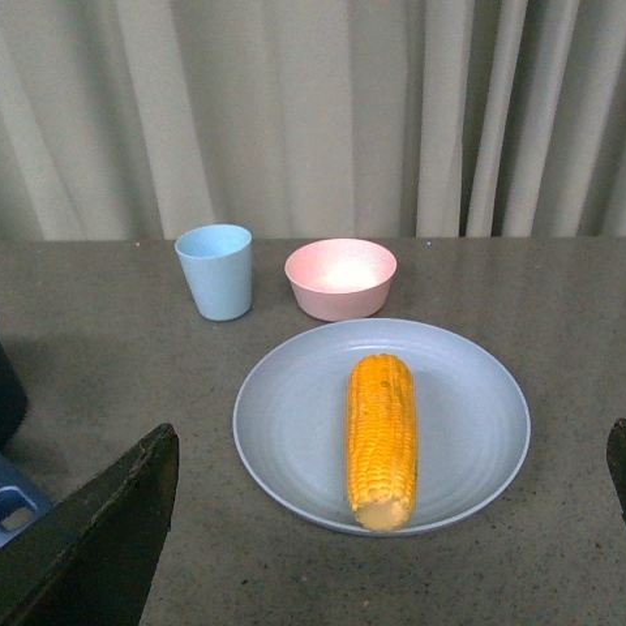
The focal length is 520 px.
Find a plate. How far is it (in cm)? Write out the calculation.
Pixel: (288, 417)
Edges: (234, 427), (530, 427)
Apparent span = 530 - 234 = 296 px
Actual span ≈ 21.9 cm
Depth = focal length × actual span / apparent span = 520 × 21.9 / 296 = 38.5 cm
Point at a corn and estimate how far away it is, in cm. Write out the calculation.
Pixel: (381, 414)
Edges: (346, 442), (416, 442)
Apparent span = 416 - 346 = 70 px
Actual span ≈ 4.6 cm
Depth = focal length × actual span / apparent span = 520 × 4.6 / 70 = 34.2 cm
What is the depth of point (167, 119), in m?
0.627
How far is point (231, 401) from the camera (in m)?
0.450
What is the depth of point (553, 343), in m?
0.513
